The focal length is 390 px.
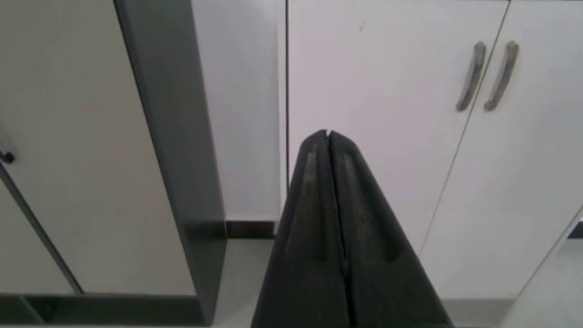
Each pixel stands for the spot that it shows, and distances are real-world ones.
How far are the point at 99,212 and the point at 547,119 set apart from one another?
2.038ft

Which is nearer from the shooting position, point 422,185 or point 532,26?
point 532,26

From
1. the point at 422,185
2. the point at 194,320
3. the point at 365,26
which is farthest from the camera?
the point at 194,320

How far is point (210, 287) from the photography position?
80.1 centimetres

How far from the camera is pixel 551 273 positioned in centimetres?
91.1

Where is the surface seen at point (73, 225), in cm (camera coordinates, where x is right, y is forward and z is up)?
(-33.6, 59.8, -9.5)

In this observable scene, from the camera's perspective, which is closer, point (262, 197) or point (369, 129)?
point (369, 129)

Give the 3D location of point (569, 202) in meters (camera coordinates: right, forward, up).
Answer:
(0.413, 0.564, -0.057)

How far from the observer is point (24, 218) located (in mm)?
586

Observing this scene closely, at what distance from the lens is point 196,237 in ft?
2.21

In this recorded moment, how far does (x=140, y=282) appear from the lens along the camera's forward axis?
2.309 ft

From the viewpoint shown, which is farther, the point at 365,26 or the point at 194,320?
the point at 194,320

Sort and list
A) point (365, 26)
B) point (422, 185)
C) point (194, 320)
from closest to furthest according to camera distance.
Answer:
point (365, 26)
point (422, 185)
point (194, 320)

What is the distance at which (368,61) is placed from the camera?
408 millimetres

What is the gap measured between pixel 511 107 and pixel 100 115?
19.20 inches

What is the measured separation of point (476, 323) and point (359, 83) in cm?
66.1

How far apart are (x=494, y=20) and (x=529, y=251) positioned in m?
0.45

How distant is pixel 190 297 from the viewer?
0.74 m

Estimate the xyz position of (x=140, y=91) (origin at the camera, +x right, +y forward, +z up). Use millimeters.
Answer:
(-170, 436, 82)

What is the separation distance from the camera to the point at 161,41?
47.5 centimetres

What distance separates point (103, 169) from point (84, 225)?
0.455 feet

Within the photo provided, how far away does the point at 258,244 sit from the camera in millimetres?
969

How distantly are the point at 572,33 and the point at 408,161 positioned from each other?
22.1cm
